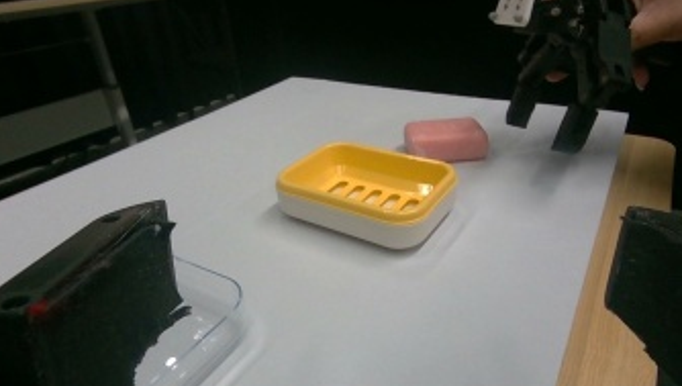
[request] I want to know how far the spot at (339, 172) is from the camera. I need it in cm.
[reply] 41cm
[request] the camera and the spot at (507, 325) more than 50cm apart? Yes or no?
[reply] no
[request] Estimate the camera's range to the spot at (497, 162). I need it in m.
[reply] 0.44m
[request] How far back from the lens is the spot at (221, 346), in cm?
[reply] 25cm
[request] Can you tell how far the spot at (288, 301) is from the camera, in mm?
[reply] 285mm
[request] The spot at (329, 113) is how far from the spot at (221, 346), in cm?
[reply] 40cm
